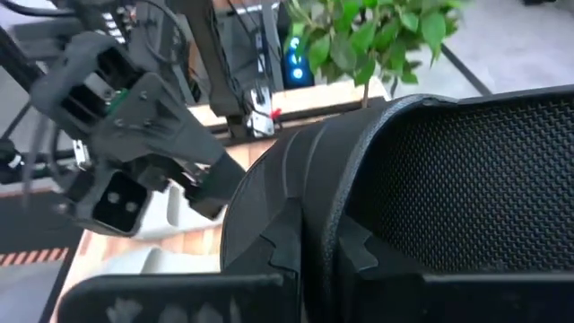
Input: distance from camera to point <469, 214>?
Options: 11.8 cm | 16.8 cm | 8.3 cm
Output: 11.8 cm
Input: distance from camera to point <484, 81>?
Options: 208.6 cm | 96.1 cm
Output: 208.6 cm
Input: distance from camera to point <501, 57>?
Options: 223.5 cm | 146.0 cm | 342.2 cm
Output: 223.5 cm
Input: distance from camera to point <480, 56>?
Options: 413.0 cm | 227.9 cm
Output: 227.9 cm
